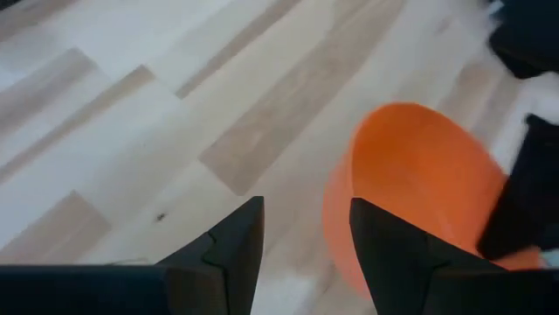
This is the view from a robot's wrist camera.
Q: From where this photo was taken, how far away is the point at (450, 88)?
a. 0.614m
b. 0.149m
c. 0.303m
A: c
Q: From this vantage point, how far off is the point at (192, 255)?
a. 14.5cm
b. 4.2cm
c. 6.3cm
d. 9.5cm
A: c
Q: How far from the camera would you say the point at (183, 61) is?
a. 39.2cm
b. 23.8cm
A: b
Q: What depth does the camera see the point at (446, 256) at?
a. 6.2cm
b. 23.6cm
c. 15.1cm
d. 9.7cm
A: a
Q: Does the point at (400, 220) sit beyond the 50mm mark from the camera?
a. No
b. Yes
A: b
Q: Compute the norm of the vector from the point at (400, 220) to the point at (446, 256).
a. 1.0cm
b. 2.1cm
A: b
